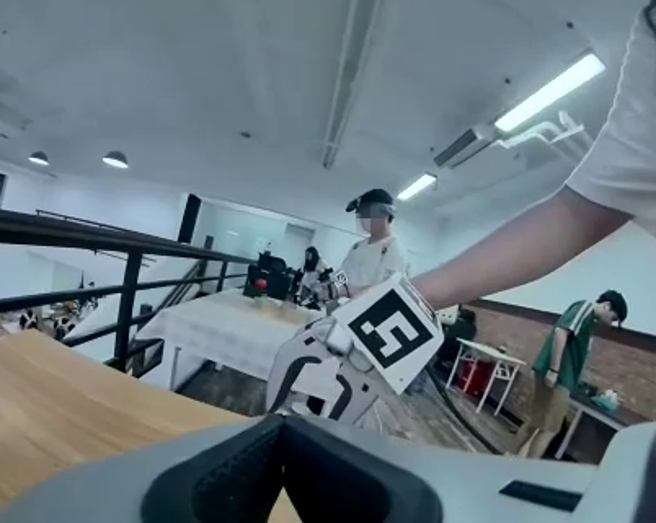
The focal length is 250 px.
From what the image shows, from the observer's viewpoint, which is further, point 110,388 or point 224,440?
point 110,388

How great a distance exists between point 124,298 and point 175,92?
3.924 meters

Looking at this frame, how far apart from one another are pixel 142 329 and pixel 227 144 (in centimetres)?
480.2

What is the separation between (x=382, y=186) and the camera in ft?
17.342

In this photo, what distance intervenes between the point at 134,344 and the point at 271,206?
4.201 metres

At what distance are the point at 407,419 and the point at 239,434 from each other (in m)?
2.814

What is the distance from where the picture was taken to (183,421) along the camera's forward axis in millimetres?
302

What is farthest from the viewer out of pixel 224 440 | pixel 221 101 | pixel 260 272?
pixel 221 101

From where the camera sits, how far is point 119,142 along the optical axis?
3944mm

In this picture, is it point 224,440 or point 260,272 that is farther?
point 260,272

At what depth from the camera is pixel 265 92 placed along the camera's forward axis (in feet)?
10.312

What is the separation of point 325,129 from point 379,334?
438.1 centimetres

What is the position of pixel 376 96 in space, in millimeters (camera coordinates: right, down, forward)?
(679, -2135, 2994)

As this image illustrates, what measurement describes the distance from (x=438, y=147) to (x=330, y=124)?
168.6cm

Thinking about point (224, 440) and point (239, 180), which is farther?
point (239, 180)

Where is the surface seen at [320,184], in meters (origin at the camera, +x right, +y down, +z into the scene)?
(-0.125, -1.579, 5.048)

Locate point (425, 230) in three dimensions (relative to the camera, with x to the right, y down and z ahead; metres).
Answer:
(2.187, -0.716, 5.566)

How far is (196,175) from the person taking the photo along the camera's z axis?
4440mm

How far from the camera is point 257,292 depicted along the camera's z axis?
1.770 meters

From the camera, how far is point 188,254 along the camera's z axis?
4.467 ft

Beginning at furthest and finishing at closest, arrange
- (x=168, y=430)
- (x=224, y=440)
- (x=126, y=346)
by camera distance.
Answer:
(x=126, y=346)
(x=168, y=430)
(x=224, y=440)

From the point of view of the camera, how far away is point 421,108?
2.989 meters

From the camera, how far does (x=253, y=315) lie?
119.2 cm
